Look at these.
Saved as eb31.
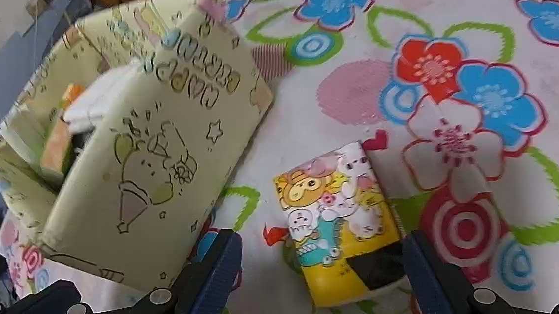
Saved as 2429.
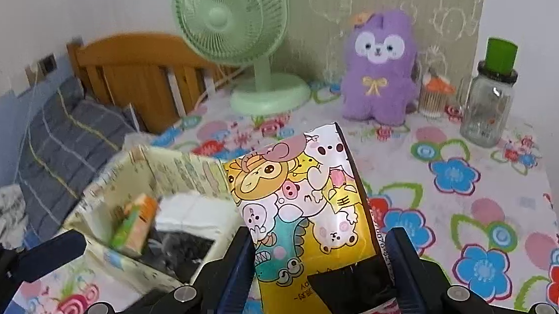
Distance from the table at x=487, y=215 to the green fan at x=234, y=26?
47 centimeters

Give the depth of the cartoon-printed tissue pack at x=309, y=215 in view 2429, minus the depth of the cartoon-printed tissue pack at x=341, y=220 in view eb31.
-4 centimeters

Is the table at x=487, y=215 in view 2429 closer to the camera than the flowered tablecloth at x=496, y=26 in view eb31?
No

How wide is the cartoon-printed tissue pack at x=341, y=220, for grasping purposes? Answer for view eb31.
5 centimeters

